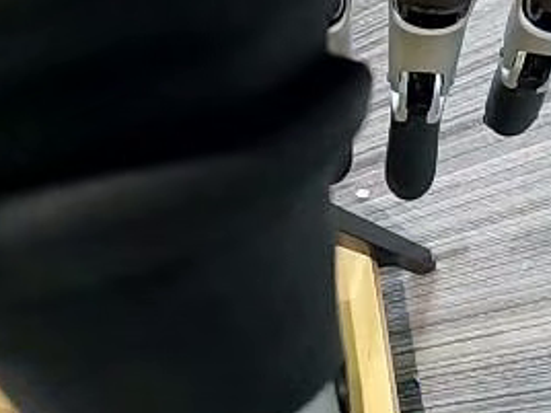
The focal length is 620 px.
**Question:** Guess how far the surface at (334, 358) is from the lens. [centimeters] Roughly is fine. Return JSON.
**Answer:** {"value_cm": 6}

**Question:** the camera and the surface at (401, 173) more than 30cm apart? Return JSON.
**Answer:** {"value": false}

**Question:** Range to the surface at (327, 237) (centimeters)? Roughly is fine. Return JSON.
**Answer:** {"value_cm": 6}

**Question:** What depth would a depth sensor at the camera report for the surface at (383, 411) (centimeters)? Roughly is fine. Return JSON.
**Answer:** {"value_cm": 53}

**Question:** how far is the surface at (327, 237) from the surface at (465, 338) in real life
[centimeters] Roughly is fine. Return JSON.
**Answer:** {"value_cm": 56}

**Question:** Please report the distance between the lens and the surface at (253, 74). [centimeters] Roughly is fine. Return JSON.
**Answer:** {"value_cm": 5}

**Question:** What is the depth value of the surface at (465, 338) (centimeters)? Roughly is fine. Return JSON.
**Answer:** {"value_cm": 58}

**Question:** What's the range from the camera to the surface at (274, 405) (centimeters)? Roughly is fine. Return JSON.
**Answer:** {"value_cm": 6}

